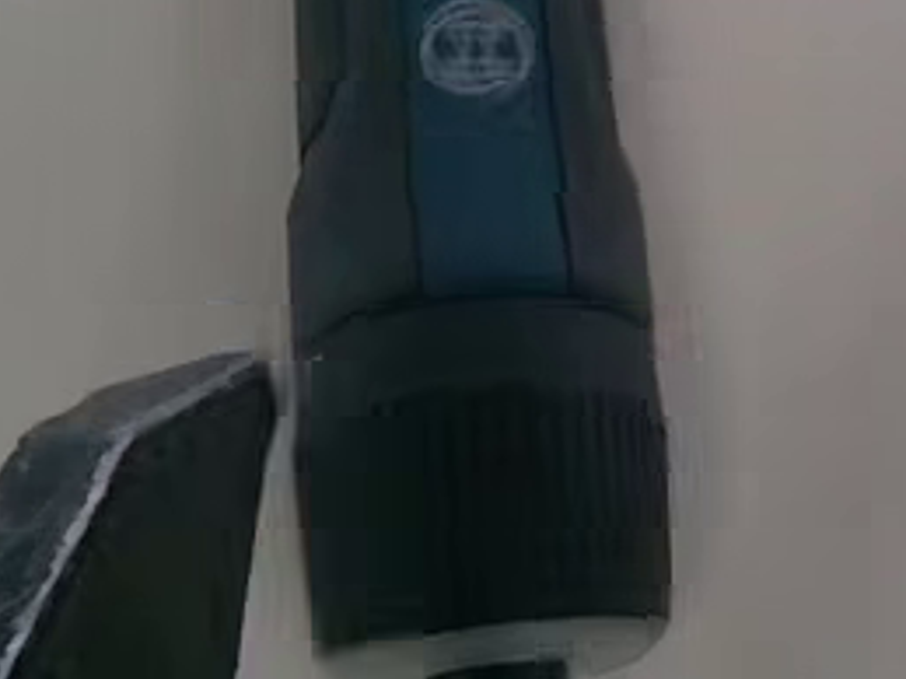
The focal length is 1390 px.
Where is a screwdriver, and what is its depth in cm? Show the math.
Pixel: (446, 106)
Edges: (291, 193), (633, 178)
Size in the image = √((633 - 291)² + (193 - 178)²) = 342 px
Physical size ≈ 3.7 cm
Distance = focal length × physical size / size in the image = 1390 × 3.7 / 342 = 15.0 cm
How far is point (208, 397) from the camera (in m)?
0.086
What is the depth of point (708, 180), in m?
0.178
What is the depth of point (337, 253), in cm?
14.3
